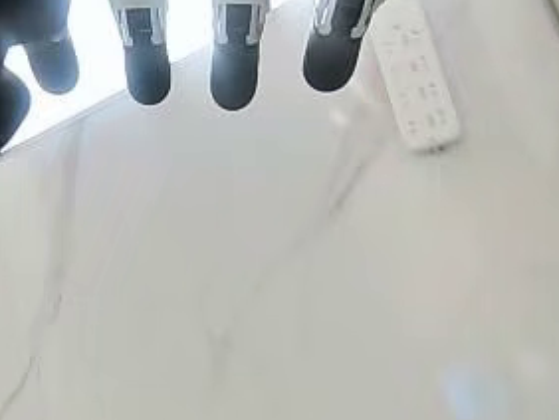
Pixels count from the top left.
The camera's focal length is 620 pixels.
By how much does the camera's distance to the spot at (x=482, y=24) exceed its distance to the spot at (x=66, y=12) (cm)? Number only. 76.1
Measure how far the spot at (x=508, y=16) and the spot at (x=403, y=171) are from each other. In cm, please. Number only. 22.8
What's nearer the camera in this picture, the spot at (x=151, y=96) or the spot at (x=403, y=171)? spot at (x=151, y=96)
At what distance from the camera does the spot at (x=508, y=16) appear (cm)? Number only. 82.3
